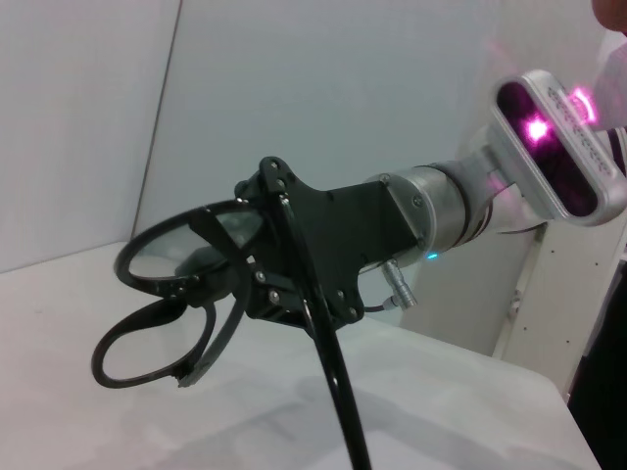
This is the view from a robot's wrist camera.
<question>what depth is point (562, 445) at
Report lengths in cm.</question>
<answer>Around 56.0 centimetres.</answer>
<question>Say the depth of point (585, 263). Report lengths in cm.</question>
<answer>Around 166.4 centimetres.</answer>
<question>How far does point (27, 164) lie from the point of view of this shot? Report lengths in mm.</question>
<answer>Around 575 millimetres.</answer>
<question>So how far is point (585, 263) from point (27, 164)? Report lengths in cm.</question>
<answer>Around 150.9 centimetres.</answer>
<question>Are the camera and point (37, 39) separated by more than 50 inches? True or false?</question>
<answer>False.</answer>
